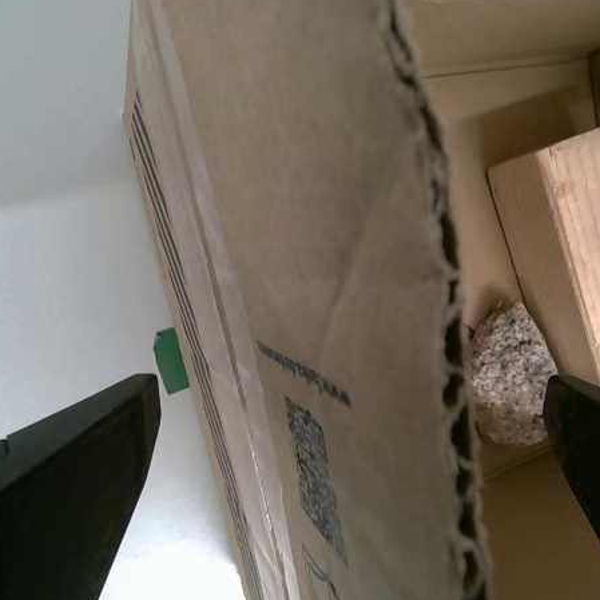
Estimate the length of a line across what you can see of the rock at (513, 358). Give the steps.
True span ≈ 6.5 cm
Edge pixels: (513, 304), (513, 444)
Span in pixels = 444 - 304 = 140 px
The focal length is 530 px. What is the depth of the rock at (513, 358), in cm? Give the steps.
Depth = focal length * true span / span in pixels = 530 * 6.5 / 140 = 24.6 cm
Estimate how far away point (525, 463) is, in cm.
26.9
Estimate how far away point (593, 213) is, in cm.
22.1
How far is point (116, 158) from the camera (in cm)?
19.7
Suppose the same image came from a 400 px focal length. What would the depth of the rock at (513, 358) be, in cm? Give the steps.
Depth = focal length * true span / span in pixels = 400 * 6.5 / 140 = 18.6 cm
